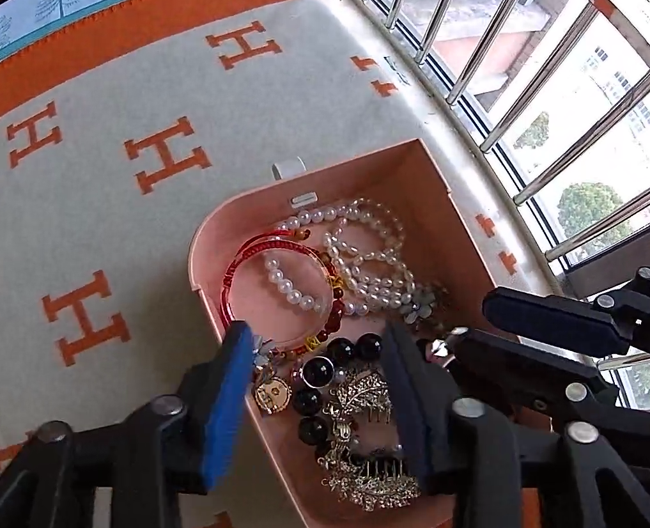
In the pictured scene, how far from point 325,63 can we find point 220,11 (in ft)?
0.351

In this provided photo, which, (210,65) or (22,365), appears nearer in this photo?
(22,365)

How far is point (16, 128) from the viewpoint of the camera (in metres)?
0.217

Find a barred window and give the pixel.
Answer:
(600, 23)

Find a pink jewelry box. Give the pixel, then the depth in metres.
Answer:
(243, 209), 0.183 metres

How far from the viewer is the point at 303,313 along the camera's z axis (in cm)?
20.7

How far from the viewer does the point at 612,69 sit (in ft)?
1.202

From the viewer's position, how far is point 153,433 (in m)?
0.069

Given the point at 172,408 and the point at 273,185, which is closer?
the point at 172,408

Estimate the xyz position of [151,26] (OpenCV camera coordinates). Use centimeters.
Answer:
(-14.3, -19.4, 25.8)

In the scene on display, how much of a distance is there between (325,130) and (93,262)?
168 mm

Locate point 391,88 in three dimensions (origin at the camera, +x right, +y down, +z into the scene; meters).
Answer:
(0.050, -0.128, 0.266)

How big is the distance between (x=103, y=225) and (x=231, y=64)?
5.79 inches

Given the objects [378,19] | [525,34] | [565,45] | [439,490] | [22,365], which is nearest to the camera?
[439,490]

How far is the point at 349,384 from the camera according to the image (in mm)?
196

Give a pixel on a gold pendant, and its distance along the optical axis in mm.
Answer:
(271, 396), 190 mm

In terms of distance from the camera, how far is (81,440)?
0.068 metres

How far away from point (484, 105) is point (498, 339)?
69.1cm

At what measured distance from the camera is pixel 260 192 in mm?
177

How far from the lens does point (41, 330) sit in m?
0.185

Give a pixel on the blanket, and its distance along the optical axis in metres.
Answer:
(57, 197), 0.209 metres

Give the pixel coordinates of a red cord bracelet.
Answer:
(251,260)
